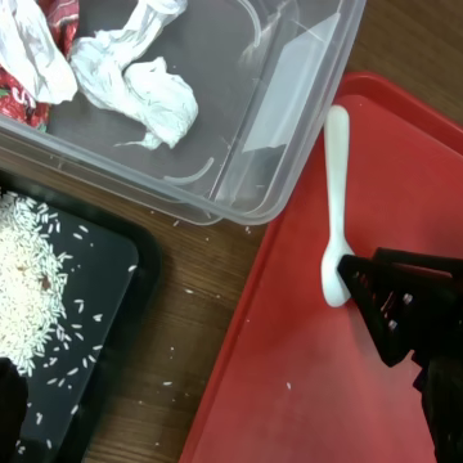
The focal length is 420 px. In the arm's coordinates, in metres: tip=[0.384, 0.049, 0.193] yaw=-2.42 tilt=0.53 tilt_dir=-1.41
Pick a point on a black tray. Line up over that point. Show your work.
Black tray: pixel (113, 265)
Going straight down, the gripper lands at: (137, 277)
Error right in the image ≈ -0.016 m
Error up in the image ≈ 0.007 m
Image right, in the arm's axes = (cos(yaw), sin(yaw)) = (cos(-2.42), sin(-2.42)) = (-0.751, -0.661)
Image up, in the arm's axes = (-sin(yaw), cos(yaw)) = (0.661, -0.751)
Move = error right × image right + error up × image up = -0.016 × (-0.751, -0.661) + 0.007 × (0.661, -0.751) = (0.017, 0.005) m
Goal = tip + move = (0.384, 0.049) + (0.017, 0.005) = (0.401, 0.054) m
Distance to move = √(0.017² + 0.005²) = 0.018 m
Lined up already (within 0.02 m)? 0.018 < 0.02, so yes
